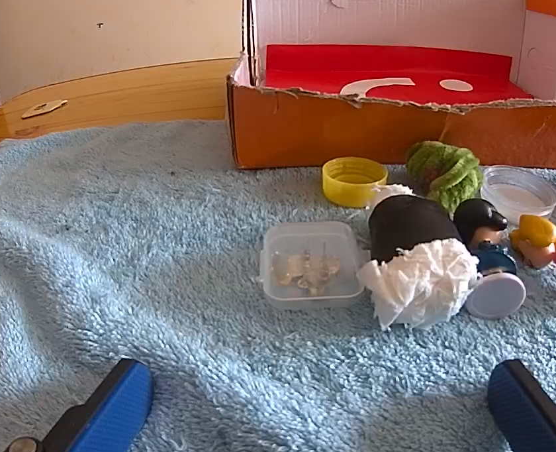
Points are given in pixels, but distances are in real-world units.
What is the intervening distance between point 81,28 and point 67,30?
0.057 m

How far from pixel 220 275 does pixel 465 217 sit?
0.097m

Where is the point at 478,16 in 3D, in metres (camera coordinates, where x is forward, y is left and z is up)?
(0.329, -0.193, 0.213)

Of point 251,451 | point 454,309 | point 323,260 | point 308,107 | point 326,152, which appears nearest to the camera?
point 251,451

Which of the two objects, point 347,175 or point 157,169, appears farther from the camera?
point 157,169

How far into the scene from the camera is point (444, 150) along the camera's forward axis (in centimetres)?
17.3

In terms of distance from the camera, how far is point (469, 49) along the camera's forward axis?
0.348 m

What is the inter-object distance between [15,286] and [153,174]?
99 millimetres

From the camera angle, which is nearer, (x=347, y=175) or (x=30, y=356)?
(x=30, y=356)

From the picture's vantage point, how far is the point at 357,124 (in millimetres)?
183

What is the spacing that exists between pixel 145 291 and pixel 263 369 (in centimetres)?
5.6

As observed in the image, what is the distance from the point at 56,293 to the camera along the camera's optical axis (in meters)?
0.136

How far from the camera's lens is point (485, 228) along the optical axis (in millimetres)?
140

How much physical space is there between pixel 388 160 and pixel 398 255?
0.090 meters

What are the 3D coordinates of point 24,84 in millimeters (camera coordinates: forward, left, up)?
(1314, 1017, 565)

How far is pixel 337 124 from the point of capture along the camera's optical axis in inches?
7.25

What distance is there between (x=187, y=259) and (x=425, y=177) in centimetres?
11.1

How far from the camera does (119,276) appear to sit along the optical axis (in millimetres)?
150

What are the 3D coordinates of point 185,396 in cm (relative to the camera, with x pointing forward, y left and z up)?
(10.3, 2.6, -4.7)

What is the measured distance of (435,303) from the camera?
11.2 centimetres

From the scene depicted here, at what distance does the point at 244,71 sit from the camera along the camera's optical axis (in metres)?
0.229

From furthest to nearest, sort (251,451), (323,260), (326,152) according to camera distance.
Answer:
1. (326,152)
2. (323,260)
3. (251,451)

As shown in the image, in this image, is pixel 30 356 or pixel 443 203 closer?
pixel 30 356
